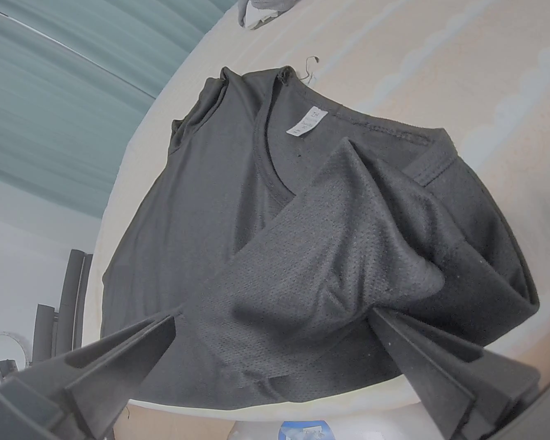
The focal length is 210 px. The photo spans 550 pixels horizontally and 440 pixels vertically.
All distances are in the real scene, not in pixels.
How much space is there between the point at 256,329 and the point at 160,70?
5.599 feet

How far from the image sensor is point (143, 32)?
36.30 inches

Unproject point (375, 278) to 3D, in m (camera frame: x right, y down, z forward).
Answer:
(0.043, 0.025, 0.086)

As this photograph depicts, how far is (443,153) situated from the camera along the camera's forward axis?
8.4 centimetres

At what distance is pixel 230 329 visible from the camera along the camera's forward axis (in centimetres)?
11.6

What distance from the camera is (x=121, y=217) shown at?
0.527 m

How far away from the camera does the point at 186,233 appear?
22.0cm

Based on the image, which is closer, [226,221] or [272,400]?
[272,400]

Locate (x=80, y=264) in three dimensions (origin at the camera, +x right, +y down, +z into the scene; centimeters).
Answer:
(-193.3, 46.7, 161.5)

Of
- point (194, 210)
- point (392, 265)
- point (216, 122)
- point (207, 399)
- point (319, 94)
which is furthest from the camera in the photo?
point (216, 122)

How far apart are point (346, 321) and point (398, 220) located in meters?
0.052

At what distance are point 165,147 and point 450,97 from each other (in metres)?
0.479

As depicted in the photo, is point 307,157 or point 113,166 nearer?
point 307,157

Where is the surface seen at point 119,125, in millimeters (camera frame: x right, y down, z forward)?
(-1243, -749, 1358)

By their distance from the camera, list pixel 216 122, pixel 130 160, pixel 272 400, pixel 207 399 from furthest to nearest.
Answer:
pixel 130 160 → pixel 216 122 → pixel 207 399 → pixel 272 400

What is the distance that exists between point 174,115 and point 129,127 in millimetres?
1380

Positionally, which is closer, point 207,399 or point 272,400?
point 272,400

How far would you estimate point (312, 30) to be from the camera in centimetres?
20.2

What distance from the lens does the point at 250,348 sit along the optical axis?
10.7 centimetres

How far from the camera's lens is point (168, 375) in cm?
16.1

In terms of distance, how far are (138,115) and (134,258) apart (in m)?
1.589

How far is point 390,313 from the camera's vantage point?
0.255 ft

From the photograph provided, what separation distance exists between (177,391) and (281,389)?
12.0 centimetres
